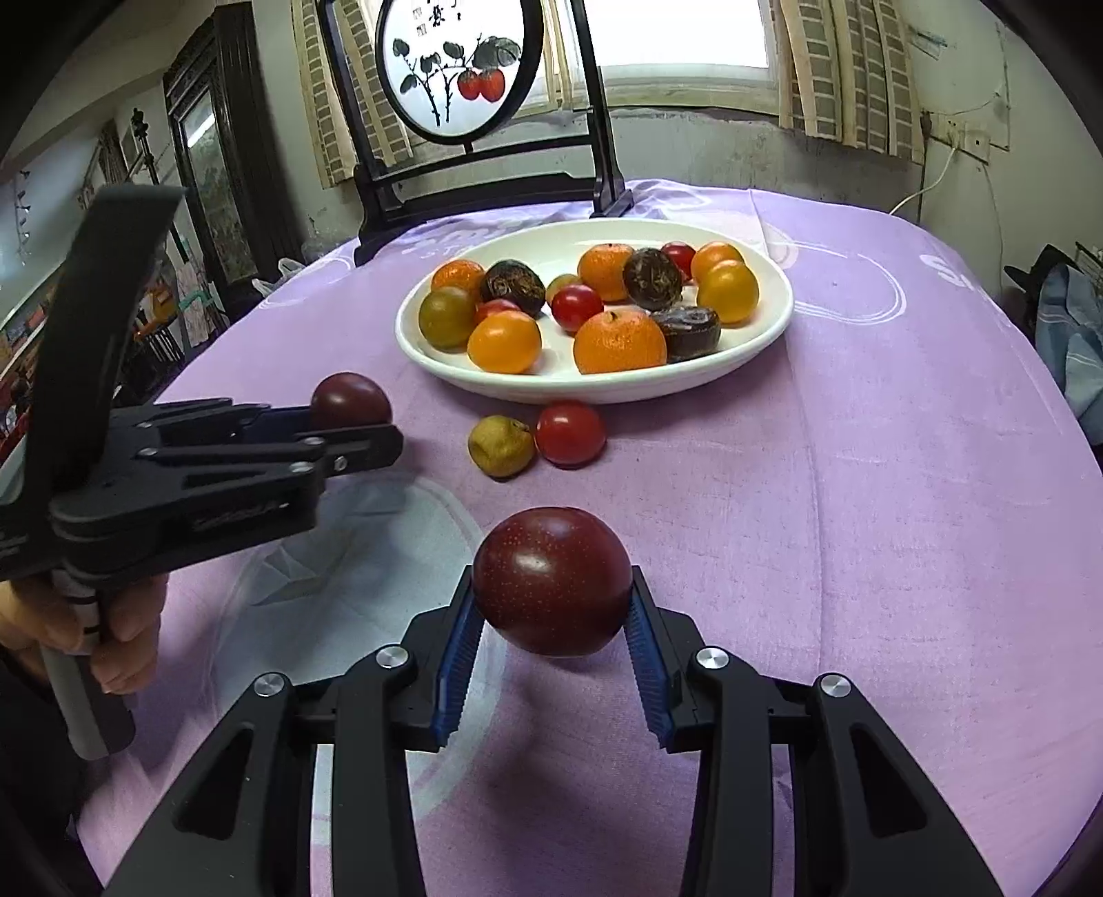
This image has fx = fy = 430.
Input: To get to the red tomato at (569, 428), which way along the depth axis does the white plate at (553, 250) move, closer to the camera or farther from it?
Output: Closer
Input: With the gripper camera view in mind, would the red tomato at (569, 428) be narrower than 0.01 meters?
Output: Nope
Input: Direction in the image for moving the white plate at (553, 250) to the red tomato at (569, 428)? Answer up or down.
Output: Down
